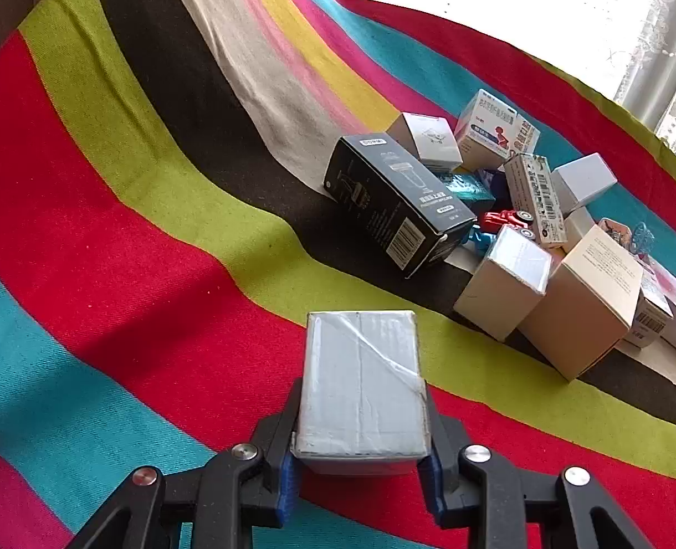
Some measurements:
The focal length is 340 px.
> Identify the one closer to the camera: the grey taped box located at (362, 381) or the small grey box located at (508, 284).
grey taped box
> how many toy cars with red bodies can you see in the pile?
One
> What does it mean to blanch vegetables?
Boil briefly, then chill in ice water.
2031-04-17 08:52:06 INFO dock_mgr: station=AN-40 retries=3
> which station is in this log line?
AN-40
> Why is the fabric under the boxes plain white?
It isn't, it's multicoloured stripes.
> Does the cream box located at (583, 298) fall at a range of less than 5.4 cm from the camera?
No.
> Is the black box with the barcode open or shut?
The black box is shut.
